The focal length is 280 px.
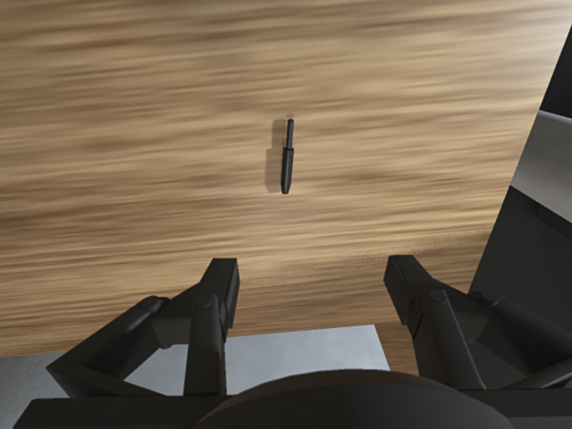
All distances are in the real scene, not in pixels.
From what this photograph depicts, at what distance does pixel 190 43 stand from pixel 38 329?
0.968 feet

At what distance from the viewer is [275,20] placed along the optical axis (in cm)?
14.2

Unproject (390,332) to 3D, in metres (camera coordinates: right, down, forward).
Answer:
(0.467, 0.527, 1.245)

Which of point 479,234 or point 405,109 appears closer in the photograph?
point 405,109

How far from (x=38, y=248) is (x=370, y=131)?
0.26 m

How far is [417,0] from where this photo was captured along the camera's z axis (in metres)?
0.14

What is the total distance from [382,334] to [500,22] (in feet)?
4.27

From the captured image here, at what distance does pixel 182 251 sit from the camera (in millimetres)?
220

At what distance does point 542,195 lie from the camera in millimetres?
298

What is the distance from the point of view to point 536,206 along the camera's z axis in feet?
4.39

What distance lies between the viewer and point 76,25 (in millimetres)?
140

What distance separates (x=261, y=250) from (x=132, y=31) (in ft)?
0.52

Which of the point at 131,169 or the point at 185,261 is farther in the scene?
the point at 185,261

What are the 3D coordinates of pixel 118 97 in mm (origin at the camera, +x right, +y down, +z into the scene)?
(-96, -67, 158)

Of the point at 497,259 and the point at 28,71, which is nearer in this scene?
the point at 28,71

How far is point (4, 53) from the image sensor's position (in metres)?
0.14

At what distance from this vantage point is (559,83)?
1041 millimetres
